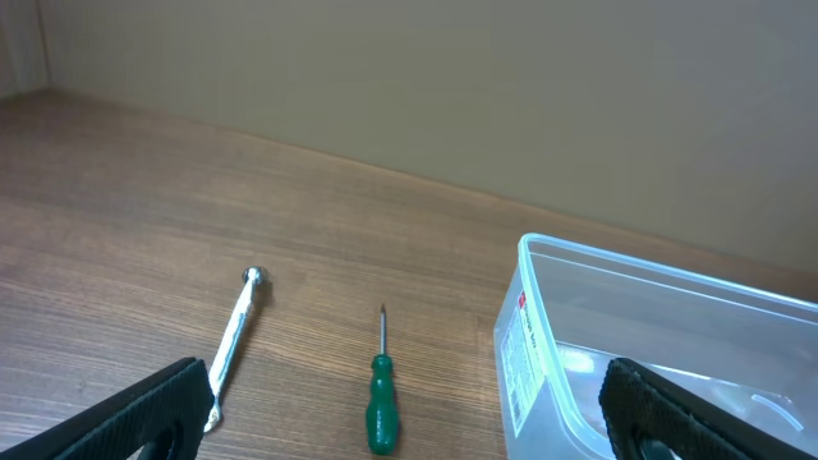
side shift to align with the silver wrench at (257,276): left 124 millimetres
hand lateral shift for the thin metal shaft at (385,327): left 21 millimetres
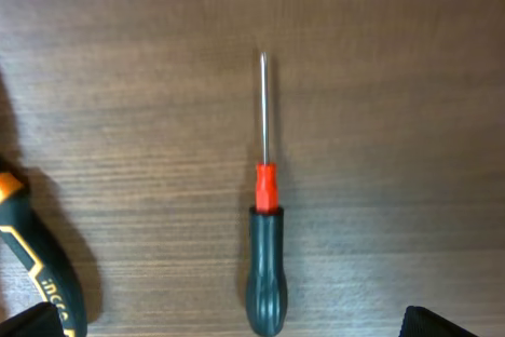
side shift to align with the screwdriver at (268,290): right 19 millimetres
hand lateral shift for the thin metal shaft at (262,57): right 14 millimetres
